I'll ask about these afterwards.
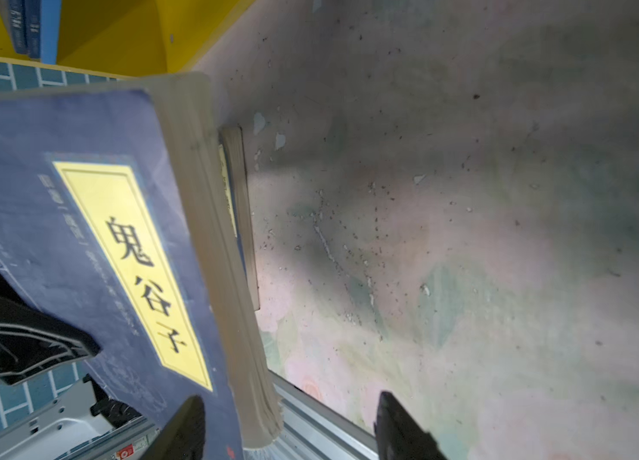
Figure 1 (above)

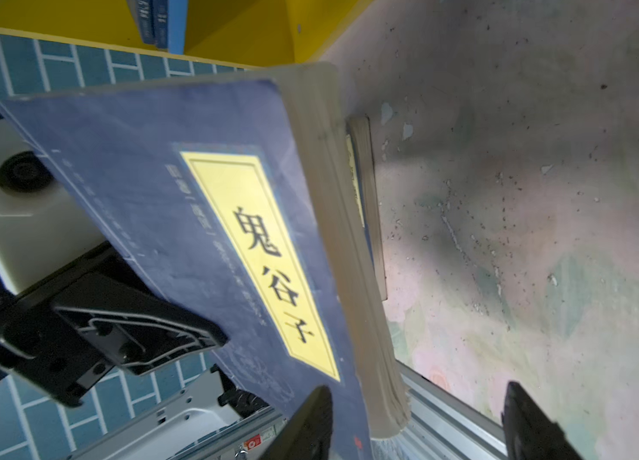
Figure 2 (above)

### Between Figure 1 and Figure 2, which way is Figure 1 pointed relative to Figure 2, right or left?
right

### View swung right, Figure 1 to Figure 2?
no

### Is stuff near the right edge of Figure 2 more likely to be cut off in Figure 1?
no

